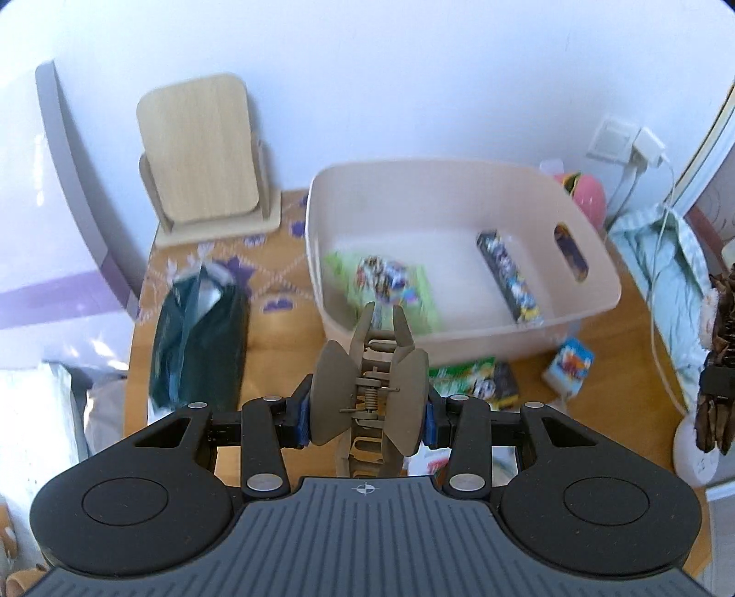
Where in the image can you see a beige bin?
[593, 280]

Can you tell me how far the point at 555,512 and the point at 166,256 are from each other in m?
0.48

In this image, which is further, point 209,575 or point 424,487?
point 424,487

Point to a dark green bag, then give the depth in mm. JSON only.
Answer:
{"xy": [200, 335], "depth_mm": 289}

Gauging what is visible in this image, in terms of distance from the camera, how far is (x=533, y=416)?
85mm

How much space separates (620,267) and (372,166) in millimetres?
390

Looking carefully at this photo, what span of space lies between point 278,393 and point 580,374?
0.31m

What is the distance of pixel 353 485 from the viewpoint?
0.06m

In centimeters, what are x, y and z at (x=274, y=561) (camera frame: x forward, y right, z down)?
(4.0, -1.5, 4.0)

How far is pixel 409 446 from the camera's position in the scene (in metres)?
0.10

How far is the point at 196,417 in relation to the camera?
0.08m

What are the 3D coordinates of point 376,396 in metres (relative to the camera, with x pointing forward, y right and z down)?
(0.120, 0.002, 0.033)

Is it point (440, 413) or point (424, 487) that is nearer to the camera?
point (424, 487)

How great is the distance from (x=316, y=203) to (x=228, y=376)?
199 mm

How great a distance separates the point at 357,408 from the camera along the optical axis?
0.12 m

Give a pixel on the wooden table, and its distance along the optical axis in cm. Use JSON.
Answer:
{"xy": [285, 322], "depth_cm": 36.4}

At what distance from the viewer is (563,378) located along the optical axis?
0.30m

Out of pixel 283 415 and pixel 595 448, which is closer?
pixel 595 448

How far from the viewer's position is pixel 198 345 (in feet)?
0.93

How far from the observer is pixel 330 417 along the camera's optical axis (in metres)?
0.11
